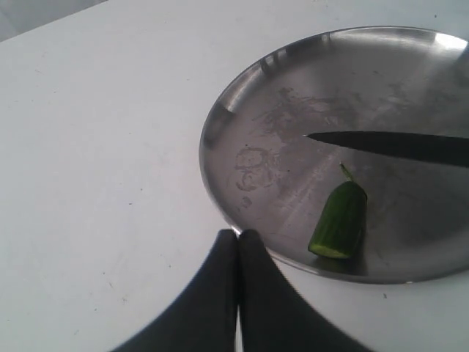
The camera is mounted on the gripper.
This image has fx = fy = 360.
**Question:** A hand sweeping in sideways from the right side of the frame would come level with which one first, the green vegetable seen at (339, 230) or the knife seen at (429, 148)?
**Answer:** The knife

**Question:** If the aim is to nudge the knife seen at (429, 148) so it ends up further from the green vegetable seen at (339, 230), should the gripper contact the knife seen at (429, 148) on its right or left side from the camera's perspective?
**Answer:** Left

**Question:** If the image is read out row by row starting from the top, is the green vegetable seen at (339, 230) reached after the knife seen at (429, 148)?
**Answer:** Yes

